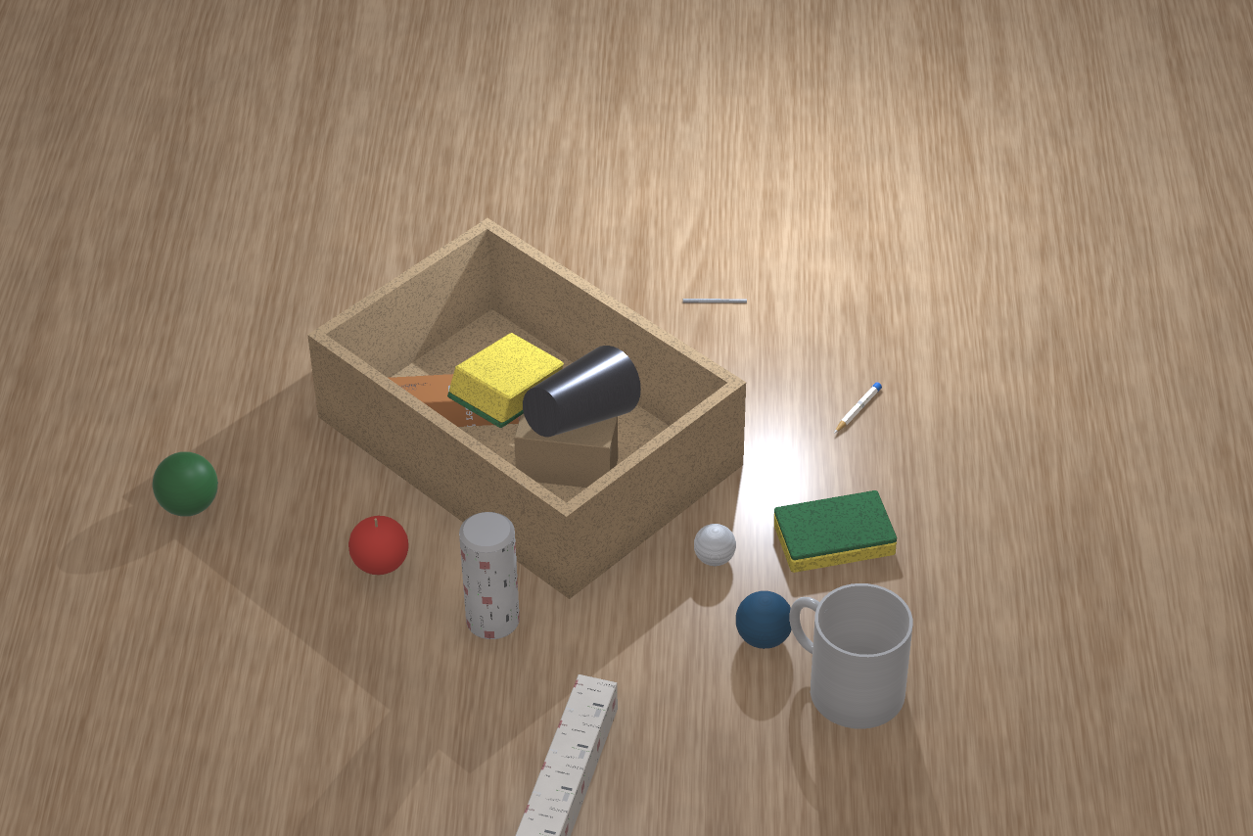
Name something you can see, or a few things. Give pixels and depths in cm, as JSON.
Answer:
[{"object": "sponge", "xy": [834, 531], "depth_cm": 259.4}]

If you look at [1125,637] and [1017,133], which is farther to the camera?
[1017,133]

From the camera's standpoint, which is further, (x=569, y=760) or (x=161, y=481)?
(x=161, y=481)

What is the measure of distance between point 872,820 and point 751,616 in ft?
0.783

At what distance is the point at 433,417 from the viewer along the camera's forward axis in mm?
2581

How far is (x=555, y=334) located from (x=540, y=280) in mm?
69

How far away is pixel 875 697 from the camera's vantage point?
241.3 centimetres

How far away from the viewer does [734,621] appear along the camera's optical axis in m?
2.542

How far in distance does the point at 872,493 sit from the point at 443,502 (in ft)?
1.449

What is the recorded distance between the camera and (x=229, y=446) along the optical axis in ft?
8.934

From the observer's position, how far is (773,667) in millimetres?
2499

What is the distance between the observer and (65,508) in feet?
8.727

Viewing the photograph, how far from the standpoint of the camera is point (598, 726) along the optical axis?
2.395 meters

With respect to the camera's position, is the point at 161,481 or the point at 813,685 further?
the point at 161,481

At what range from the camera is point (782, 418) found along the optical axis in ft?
9.014

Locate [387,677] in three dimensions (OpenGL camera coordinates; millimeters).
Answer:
(-233, -253, -2494)

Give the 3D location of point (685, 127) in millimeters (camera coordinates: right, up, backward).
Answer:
(72, 352, -3109)

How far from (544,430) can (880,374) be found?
0.415 metres
